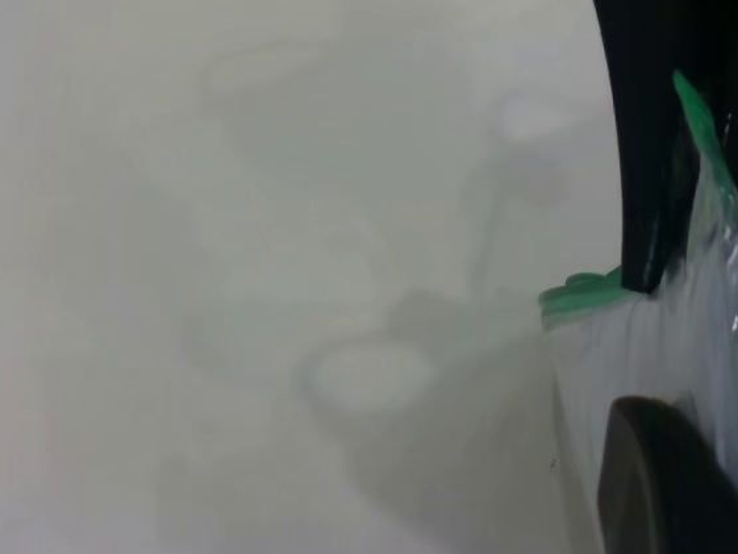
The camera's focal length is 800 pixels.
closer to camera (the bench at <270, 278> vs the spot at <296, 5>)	the bench at <270, 278>
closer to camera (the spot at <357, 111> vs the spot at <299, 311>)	the spot at <299, 311>
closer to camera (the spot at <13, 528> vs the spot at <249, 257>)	the spot at <13, 528>
